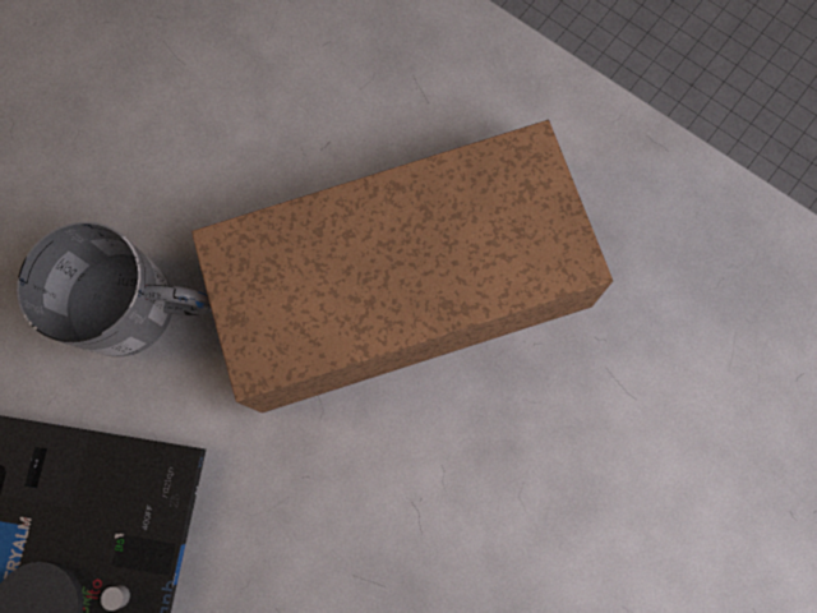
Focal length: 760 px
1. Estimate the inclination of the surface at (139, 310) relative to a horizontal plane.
89°
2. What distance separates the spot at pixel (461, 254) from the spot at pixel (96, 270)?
25.4 centimeters
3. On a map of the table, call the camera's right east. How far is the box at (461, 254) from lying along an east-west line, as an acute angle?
18°
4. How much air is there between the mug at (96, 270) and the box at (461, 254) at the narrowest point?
0.4 centimeters
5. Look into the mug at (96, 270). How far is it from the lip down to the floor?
6.0 centimeters
